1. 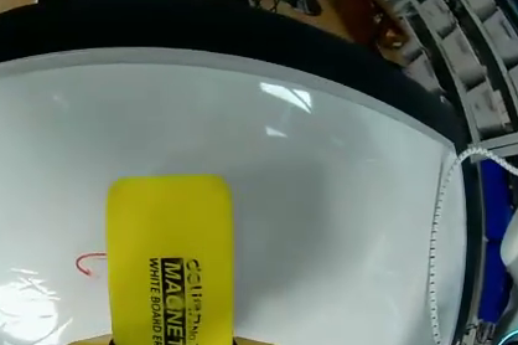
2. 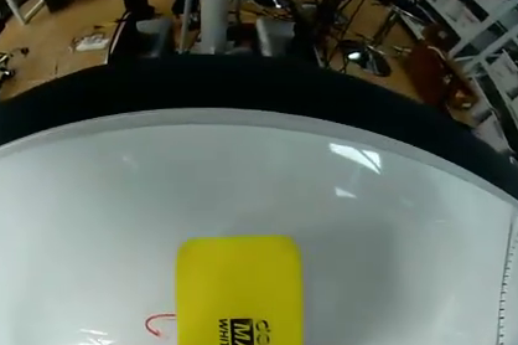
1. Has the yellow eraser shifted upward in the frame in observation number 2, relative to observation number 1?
no
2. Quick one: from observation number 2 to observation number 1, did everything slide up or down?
up
